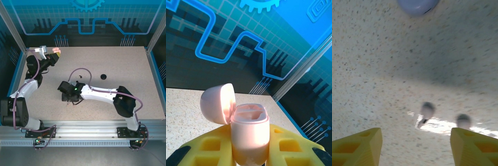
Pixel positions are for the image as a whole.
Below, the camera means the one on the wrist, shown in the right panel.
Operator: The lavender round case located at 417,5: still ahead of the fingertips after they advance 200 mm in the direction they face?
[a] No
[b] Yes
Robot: a
